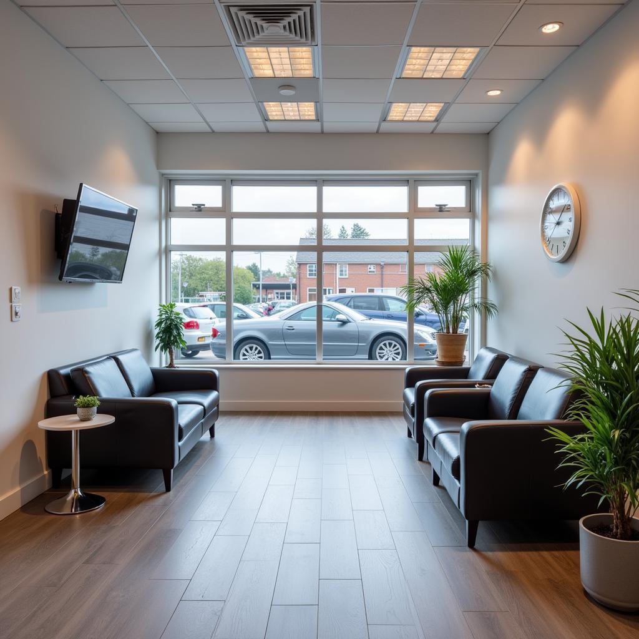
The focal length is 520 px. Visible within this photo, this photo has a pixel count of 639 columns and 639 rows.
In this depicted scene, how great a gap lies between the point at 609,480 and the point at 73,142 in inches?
158

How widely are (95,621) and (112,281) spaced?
9.24 feet

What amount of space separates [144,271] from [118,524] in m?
3.03

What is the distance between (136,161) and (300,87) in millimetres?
1827

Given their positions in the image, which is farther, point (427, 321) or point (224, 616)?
point (427, 321)

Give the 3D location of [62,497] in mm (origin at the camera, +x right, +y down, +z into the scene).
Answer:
(-1652, 1140, 3348)

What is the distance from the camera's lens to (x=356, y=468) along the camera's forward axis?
3.93 metres

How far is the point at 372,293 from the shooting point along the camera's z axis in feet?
19.8

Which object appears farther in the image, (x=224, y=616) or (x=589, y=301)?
(x=589, y=301)

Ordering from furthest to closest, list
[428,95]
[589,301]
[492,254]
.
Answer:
[492,254]
[428,95]
[589,301]

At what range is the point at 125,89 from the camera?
444cm

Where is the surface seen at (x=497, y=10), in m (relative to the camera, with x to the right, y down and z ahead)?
(1.07, -1.86, 3.13)

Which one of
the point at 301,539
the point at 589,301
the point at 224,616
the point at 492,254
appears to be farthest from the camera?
the point at 492,254

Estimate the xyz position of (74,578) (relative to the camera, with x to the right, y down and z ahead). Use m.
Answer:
(-1.10, 1.17, 2.35)

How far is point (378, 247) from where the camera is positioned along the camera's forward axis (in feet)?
19.8

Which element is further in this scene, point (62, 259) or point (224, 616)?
point (62, 259)

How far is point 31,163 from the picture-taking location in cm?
333

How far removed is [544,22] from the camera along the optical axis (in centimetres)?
326

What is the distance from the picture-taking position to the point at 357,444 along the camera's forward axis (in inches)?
179

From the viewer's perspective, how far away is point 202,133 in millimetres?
5691

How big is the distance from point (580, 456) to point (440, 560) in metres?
0.90

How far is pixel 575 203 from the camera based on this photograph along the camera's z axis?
141 inches

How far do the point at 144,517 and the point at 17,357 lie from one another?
4.04 ft
